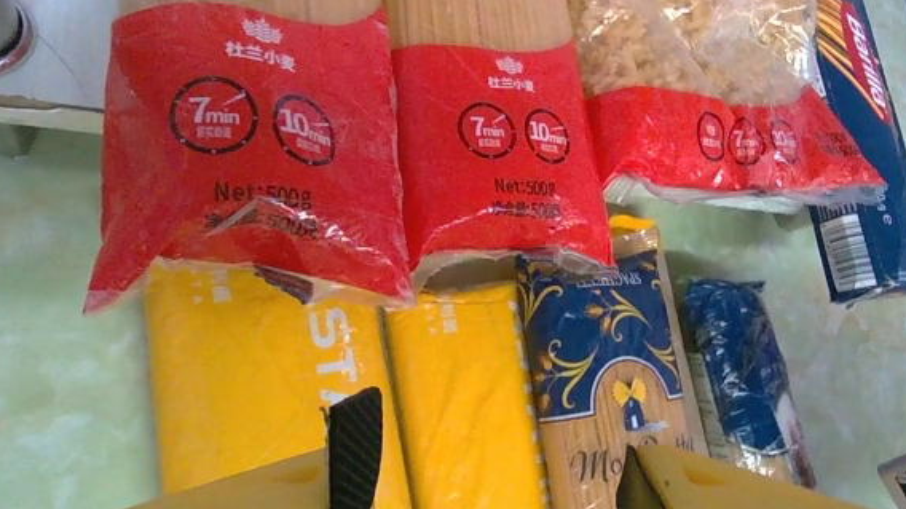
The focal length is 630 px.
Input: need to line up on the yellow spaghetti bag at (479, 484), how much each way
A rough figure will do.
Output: 0 in to the left, 5 in down.
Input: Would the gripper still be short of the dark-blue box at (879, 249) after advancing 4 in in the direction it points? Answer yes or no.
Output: Yes.
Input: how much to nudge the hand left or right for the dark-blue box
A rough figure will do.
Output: 8 in to the right.
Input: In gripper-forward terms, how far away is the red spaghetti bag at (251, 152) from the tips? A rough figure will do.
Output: 3 in.
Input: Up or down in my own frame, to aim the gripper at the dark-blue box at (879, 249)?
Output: Down.
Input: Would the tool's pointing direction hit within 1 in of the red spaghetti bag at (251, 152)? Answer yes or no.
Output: No.
